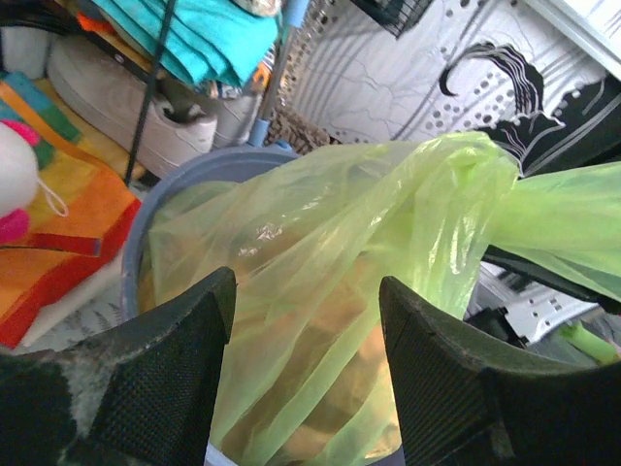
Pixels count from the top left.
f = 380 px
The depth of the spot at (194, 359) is 9.9 centimetres.
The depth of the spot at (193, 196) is 25.0 centimetres.
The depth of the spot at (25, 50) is 52.9 centimetres.
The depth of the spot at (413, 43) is 72.3 centimetres.
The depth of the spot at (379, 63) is 77.0 centimetres.
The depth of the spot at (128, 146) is 53.8 centimetres.
